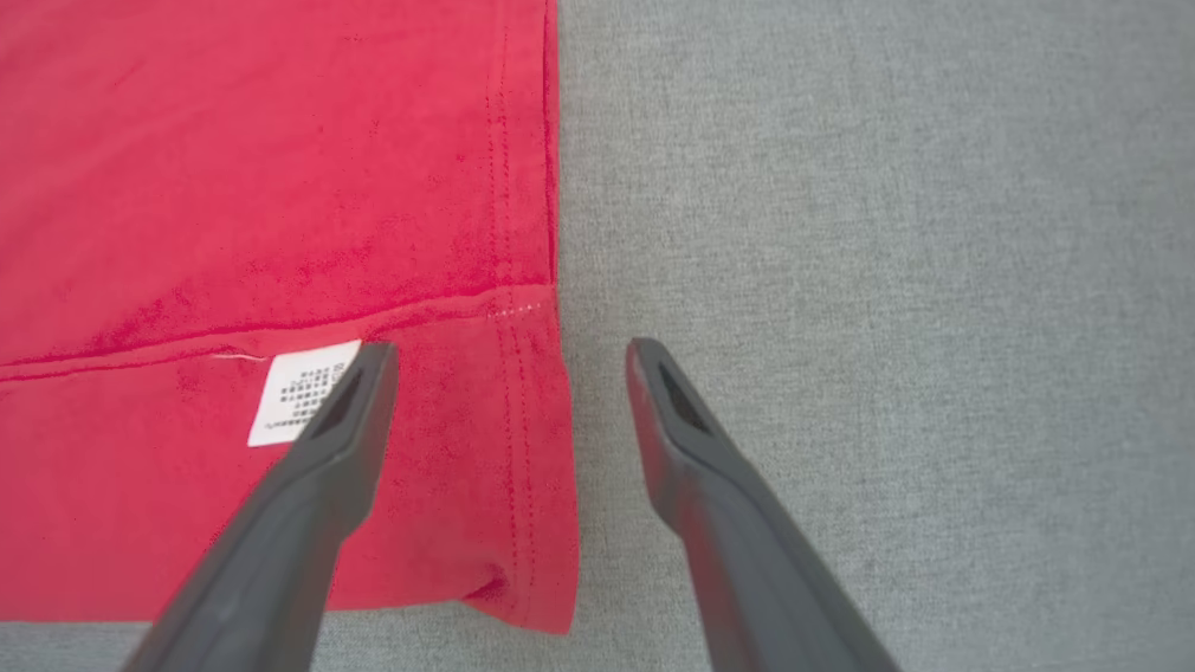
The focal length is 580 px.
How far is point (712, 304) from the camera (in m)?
0.173
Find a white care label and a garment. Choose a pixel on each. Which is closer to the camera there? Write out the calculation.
White care label: at (308, 370), depth ≈ 16.8 cm
Garment: at (166, 160), depth ≈ 19.3 cm
Depths: 16.8 < 19.3
Closer to the camera: white care label
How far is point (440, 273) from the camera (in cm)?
18.2
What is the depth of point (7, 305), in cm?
18.7
